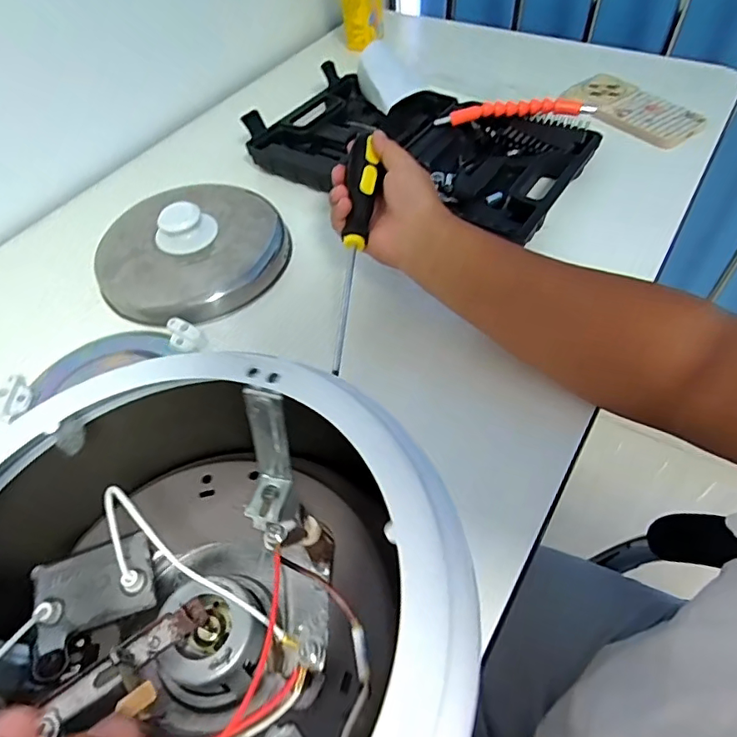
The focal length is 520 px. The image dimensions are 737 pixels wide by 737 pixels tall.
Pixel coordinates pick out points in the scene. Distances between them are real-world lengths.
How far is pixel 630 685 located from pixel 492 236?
292 millimetres

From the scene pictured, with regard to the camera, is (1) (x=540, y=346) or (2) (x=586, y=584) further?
(2) (x=586, y=584)

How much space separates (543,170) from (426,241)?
0.785ft

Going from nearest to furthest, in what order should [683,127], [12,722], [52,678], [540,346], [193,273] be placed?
[12,722], [52,678], [540,346], [193,273], [683,127]

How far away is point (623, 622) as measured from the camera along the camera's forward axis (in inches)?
18.04

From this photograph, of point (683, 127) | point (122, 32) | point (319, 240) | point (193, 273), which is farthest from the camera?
point (122, 32)

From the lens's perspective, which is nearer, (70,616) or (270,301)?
(70,616)

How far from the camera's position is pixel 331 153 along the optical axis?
612 mm

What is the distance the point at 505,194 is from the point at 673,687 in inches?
17.34

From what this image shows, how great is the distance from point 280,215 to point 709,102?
73.0 cm

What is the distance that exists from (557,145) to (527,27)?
0.896 meters

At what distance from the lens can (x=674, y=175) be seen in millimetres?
664

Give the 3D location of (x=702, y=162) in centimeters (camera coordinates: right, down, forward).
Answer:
(41.6, -25.6, 65.2)

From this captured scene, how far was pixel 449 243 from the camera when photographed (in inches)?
15.11

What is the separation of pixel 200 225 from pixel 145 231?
0.051 metres

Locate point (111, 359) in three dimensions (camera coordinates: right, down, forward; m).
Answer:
(-0.219, -0.007, 0.446)

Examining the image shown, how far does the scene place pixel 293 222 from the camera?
551mm

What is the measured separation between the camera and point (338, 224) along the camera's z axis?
0.437 m

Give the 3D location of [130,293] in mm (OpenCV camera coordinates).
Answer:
(-211, -66, 465)

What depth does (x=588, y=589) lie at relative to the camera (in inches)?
19.65

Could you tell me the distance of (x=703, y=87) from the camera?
79.5 centimetres

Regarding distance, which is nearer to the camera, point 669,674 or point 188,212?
point 669,674

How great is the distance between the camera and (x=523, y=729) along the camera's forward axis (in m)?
0.437
